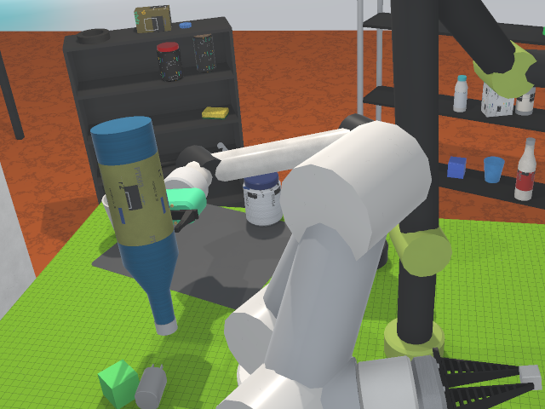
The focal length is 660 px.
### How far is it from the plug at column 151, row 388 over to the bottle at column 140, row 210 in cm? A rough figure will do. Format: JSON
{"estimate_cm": 25}

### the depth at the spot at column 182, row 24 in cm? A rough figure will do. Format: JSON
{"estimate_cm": 246}

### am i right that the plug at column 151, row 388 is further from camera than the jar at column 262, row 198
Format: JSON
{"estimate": false}

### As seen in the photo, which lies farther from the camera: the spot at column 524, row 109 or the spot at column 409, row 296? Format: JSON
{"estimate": "spot at column 524, row 109"}

